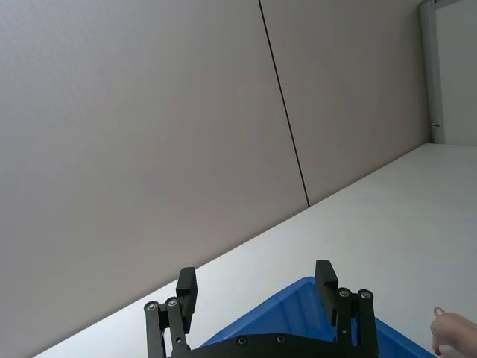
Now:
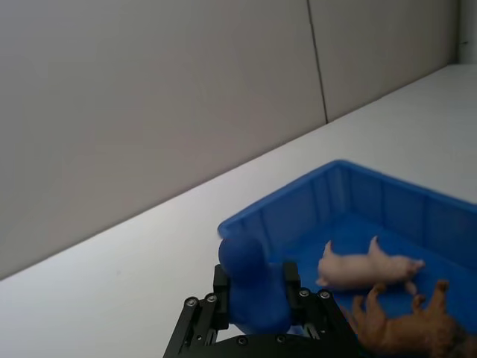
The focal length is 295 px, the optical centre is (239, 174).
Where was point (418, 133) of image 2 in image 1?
[396, 226]
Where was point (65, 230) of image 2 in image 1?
[29, 338]
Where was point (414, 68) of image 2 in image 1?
[391, 149]
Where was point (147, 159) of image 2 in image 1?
[122, 256]
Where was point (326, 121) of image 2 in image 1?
[308, 205]
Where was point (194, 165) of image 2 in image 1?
[172, 258]
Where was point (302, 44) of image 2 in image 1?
[279, 135]
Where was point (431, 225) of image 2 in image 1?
out of view
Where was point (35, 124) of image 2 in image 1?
[5, 230]
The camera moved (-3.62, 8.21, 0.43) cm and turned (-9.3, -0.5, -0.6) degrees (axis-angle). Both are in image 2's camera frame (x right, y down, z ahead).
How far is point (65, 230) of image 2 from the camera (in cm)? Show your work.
Same point in image 1: (29, 338)
Lens distortion: small
Corrected for the turn = (29, 338) rotated by (9.3, 0.5, 0.6) degrees = (46, 277)
Parallax in y = 277 − 230 = 47 px
Pixels from centre = 277 − 174 = 103 px
Depth = (focal length × move down − pixels from centre × move ahead) / parallax = (295 × 8.21 − 103 × 0.43) / 47 = (2421.95 − 44.29) / 47 = 2377.66 / 47 = 50.6 cm
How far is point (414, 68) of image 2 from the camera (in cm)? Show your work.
Same point in image 1: (391, 149)
Lens distortion: small
Corrected for the turn = (391, 149) rotated by (9.3, 0.5, 0.6) degrees = (399, 101)
Parallax in y = 101 − 68 = 33 px
Pixels from centre = 101 − 174 = -73 px
Depth = (focal length × move down − pixels from centre × move ahead) / parallax = (295 × 8.21 − (-73) × 0.43) / 33 = (2421.95 − (-31.39)) / 33 = 2453.34 / 33 = 74.3 cm
